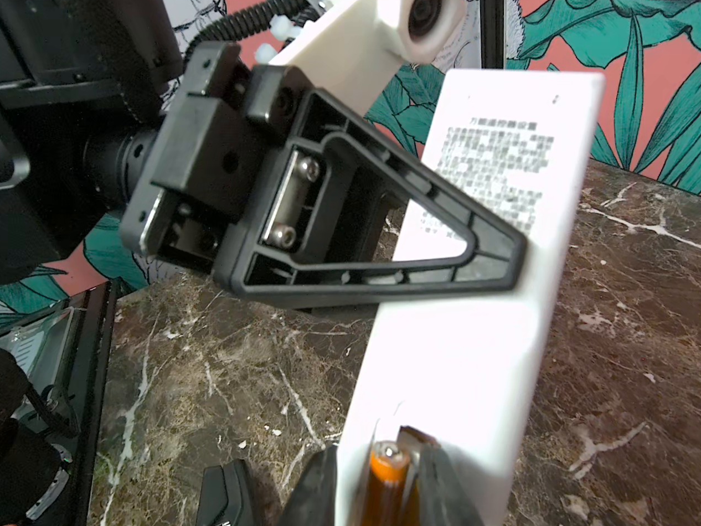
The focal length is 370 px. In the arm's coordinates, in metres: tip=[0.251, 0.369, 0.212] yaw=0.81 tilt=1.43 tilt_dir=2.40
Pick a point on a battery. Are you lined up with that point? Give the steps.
Battery: at (381, 492)
Where the gripper would land if lowered straight down: (373, 476)
Gap right in the image ~ 0.001 m
Gap up in the image ~ -0.003 m
Image right, in the arm's axes = (cos(yaw), sin(yaw)) = (cos(0.81), sin(0.81)) = (0.689, 0.724)
Image up, in the arm's axes = (-sin(yaw), cos(yaw)) = (-0.724, 0.689)
Move = gap right * image right + gap up * image up = 0.001 * (0.689, 0.724) + (-0.003) * (-0.724, 0.689) = (0.003, -0.001) m
Goal = tip + move = (0.251, 0.369) + (0.003, -0.001) = (0.254, 0.368) m
Distance to move = sqrt(0.003**2 + (-0.001)**2) = 0.003 m
Lined up (within 0.02 m)? 0.003 < 0.02, so yes
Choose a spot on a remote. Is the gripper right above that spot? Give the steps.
Remote: at (469, 326)
Where the gripper would land if lowered straight down: (373, 476)
Gap right in the image ~ 0.030 m
Gap up in the image ~ 0.026 m
Image right, in the arm's axes = (cos(yaw), sin(yaw)) = (cos(0.81), sin(0.81)) = (0.689, 0.724)
Image up, in the arm's axes = (-sin(yaw), cos(yaw)) = (-0.724, 0.689)
Move = gap right * image right + gap up * image up = 0.030 * (0.689, 0.724) + 0.026 * (-0.724, 0.689) = (0.002, 0.040) m
Goal = tip + move = (0.251, 0.369) + (0.002, 0.040) = (0.253, 0.409) m
Distance to move = sqrt(0.002**2 + 0.040**2) = 0.040 m
Lined up (within 0.02 m)? 0.040 >= 0.02, so no
